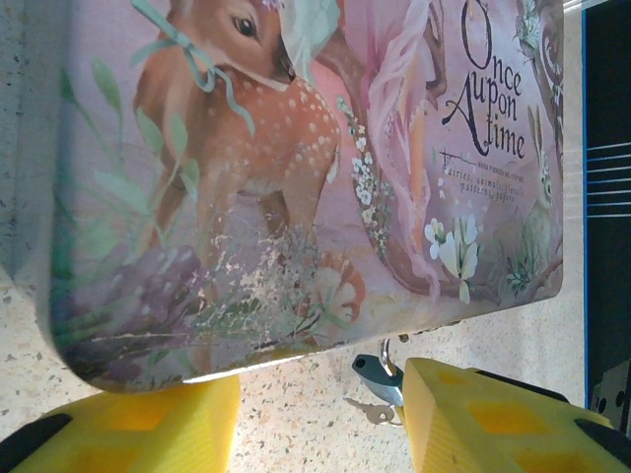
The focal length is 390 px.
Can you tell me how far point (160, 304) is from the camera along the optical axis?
2.49 inches

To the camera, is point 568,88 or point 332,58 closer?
point 332,58

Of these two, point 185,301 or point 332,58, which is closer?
point 185,301

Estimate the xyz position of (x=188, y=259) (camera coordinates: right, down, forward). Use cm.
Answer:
(-2.2, 0.4, 6.7)

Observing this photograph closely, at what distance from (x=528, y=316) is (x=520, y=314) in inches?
1.07

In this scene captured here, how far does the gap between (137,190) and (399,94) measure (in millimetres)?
79

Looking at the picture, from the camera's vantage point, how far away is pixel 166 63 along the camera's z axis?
6.4cm

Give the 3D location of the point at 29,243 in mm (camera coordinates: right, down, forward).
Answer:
(-88, 2, 117)

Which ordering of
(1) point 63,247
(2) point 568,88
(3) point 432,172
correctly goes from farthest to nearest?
1. (2) point 568,88
2. (3) point 432,172
3. (1) point 63,247

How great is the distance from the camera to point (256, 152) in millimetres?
76

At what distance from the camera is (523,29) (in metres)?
0.177

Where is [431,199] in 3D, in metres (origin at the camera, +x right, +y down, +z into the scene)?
(0.037, -0.012, 0.122)

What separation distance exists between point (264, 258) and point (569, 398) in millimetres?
613

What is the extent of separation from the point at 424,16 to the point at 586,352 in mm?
674

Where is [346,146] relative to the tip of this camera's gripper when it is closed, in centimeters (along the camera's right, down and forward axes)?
(0.6, -5.6, 0.0)

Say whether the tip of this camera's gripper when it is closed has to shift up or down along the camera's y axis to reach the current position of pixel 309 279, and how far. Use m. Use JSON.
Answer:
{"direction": "up", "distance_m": 0.025}

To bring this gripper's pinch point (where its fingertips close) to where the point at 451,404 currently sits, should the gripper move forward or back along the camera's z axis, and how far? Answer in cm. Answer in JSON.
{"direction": "back", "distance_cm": 2.6}

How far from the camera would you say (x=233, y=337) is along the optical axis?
0.072 meters

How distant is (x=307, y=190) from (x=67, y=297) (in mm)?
49

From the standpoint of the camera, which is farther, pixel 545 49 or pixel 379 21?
pixel 545 49

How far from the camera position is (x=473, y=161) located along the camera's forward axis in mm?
143

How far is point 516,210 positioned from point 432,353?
0.148 meters

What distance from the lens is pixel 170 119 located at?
0.064 meters

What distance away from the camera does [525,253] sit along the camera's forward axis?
17.9 cm

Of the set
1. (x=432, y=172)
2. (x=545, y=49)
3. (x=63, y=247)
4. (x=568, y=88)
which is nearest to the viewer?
(x=63, y=247)

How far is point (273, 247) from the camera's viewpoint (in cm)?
7.8

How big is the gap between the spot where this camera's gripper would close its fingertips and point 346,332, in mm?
12
